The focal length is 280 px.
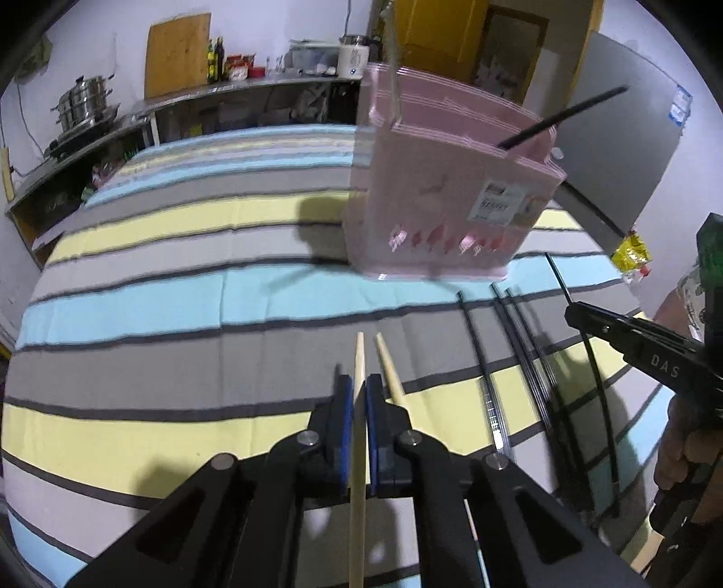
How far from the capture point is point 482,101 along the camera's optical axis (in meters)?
0.17

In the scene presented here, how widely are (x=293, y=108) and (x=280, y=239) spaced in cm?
146.5

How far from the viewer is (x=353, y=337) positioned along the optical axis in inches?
6.61

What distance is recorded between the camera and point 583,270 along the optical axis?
255 millimetres

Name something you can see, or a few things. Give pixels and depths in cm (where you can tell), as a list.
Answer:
- pale wooden chopstick (359, 358): 13.1 cm
- pink utensil basket (451, 190): 15.0 cm
- striped cloth (180, 294): 16.6 cm
- grey cabinet (619, 127)

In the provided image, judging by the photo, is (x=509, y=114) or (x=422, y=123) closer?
(x=422, y=123)

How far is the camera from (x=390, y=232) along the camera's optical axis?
6.93 inches

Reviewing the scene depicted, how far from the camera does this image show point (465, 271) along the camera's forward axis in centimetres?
21.0

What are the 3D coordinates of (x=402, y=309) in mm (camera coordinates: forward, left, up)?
(185, -30, 1)

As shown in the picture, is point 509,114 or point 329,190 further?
point 329,190

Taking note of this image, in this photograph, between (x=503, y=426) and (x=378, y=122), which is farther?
(x=503, y=426)

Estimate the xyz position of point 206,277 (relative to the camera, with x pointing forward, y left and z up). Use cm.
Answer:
(17.7, 10.8, 2.4)

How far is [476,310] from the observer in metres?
0.20

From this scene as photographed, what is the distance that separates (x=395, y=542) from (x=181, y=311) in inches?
7.29

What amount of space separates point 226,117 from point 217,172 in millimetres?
1218

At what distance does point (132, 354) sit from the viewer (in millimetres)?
134

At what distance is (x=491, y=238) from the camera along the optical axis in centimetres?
18.7

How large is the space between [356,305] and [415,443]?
4.56 inches
